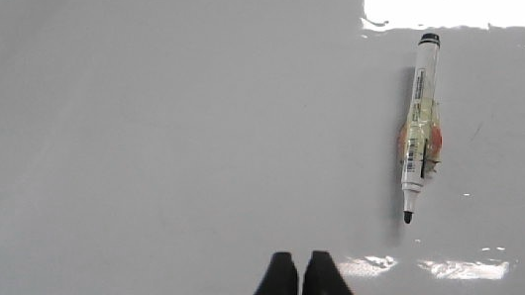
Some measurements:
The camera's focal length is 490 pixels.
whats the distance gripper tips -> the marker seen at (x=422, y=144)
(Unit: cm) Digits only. 23.7
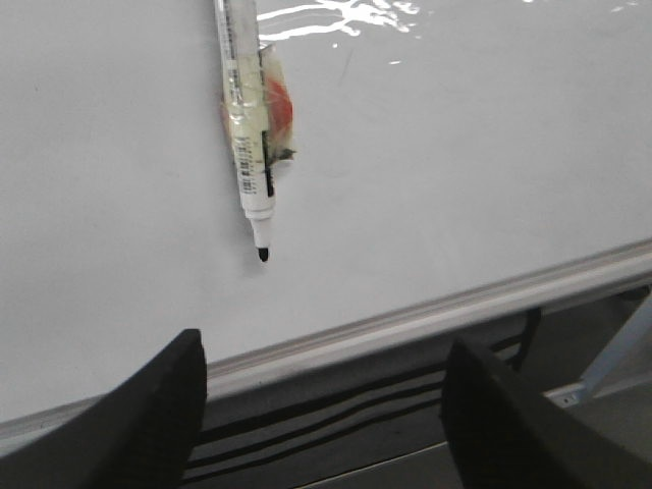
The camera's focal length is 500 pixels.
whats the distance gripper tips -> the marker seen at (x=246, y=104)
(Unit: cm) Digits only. 12.6
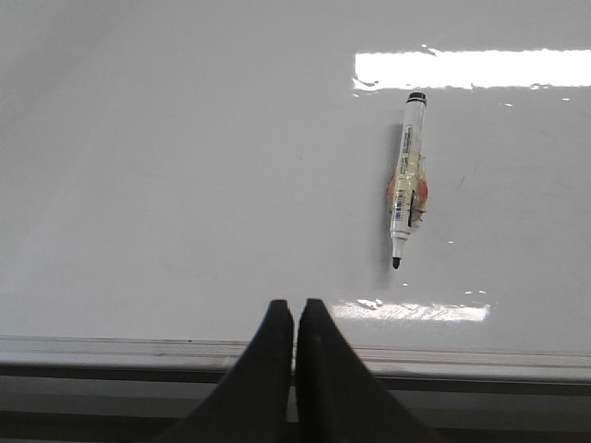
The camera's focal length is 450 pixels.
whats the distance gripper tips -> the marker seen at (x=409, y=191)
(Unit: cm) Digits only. 23.9
